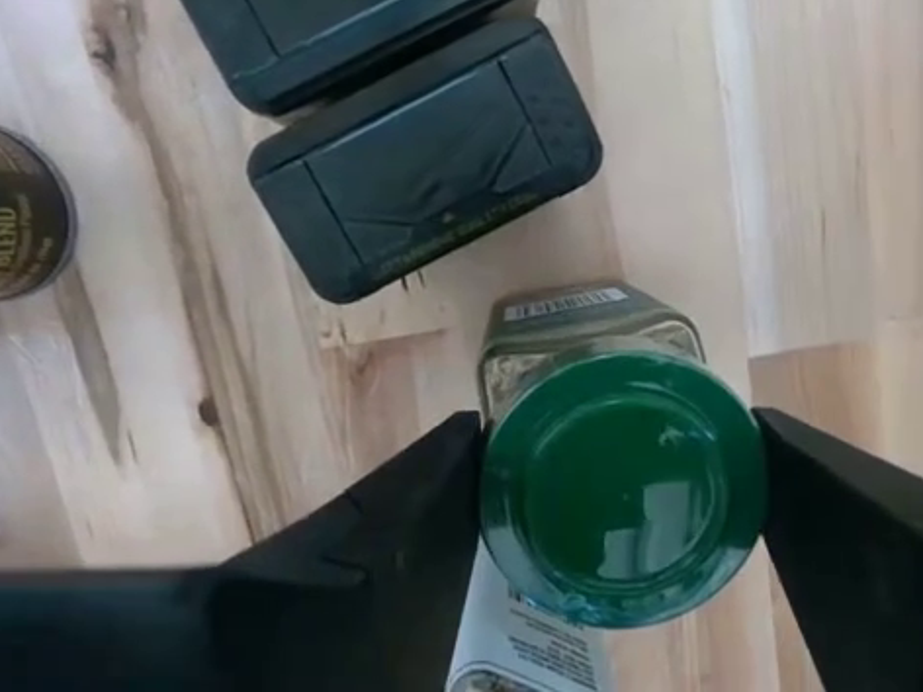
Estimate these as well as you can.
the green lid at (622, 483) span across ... 4.1 cm
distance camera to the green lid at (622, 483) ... 9.1 cm
